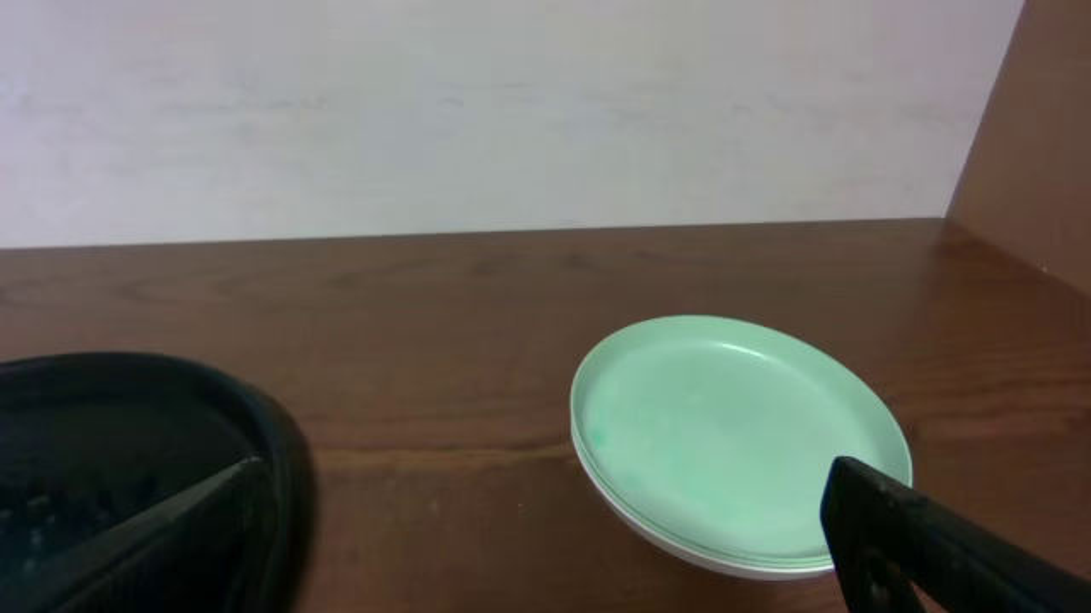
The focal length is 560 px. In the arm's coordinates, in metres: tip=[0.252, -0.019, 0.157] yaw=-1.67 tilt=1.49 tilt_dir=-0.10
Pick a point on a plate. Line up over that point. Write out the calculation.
Plate: pixel (721, 411)
Where the gripper would land: below the image
Gap right in the image ≈ 0.109 m
Gap up in the image ≈ 0.208 m
Image right, in the arm's axes = (cos(yaw), sin(yaw)) = (cos(-1.67), sin(-1.67)) = (-0.099, -0.995)
Image up, in the arm's axes = (-sin(yaw), cos(yaw)) = (0.995, -0.099)
Move = gap right × image right + gap up × image up = 0.109 × (-0.099, -0.995) + 0.208 × (0.995, -0.099) = (0.196, -0.129) m
Goal = tip + move = (0.252, -0.019) + (0.196, -0.129) = (0.448, -0.148) m
Length of the move = √(0.196² + (-0.129)²) = 0.235 m
Lined up already (within 0.02 m)? 0.235 ≥ 0.02, so no
